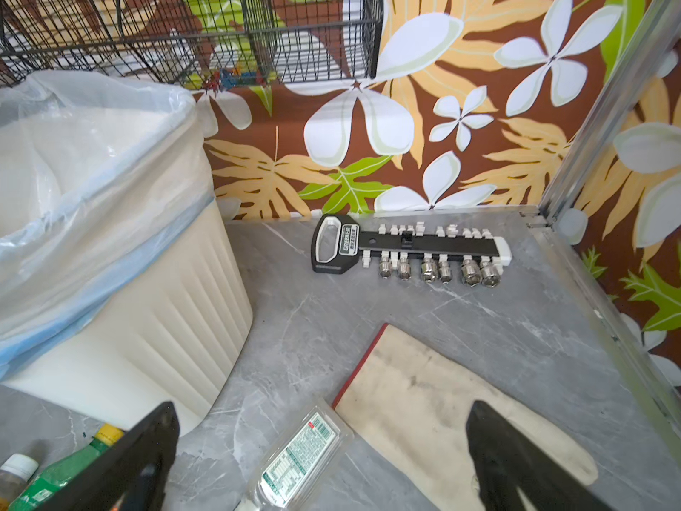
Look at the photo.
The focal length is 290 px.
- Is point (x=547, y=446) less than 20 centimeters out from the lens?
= No.
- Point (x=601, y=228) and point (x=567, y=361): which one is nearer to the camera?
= point (x=567, y=361)
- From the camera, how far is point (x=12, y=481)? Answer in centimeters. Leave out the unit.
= 29.5
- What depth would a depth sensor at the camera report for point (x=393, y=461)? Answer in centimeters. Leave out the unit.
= 30.8
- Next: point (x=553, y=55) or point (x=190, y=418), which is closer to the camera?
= point (x=190, y=418)
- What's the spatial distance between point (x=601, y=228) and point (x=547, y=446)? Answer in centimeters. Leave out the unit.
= 36.8
